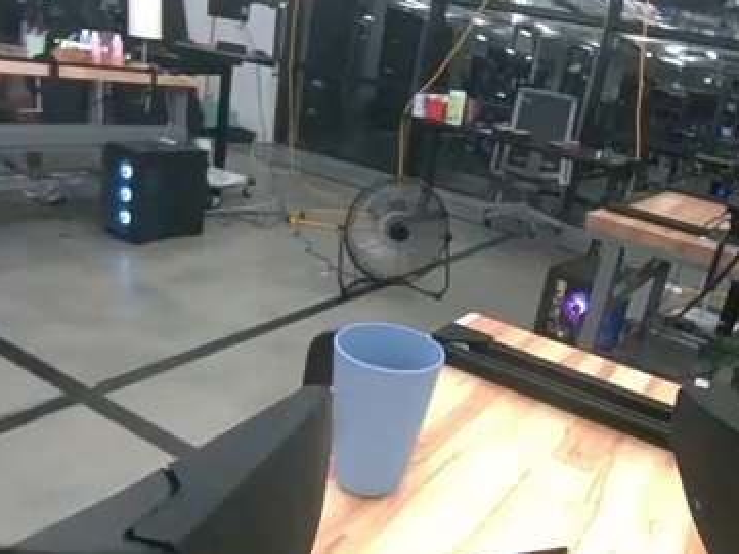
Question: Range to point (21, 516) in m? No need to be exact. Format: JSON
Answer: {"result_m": 1.7}

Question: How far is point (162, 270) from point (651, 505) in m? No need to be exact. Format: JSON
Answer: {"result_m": 3.1}

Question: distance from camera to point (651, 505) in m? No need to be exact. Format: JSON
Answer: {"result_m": 0.6}

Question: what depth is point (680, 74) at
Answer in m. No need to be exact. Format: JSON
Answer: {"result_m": 4.2}

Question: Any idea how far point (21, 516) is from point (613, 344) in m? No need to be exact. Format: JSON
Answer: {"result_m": 2.0}

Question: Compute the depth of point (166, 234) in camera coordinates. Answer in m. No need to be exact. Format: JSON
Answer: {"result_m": 3.8}

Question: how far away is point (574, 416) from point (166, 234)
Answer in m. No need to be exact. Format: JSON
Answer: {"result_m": 3.4}

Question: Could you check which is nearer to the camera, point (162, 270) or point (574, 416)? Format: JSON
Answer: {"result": "point (574, 416)"}

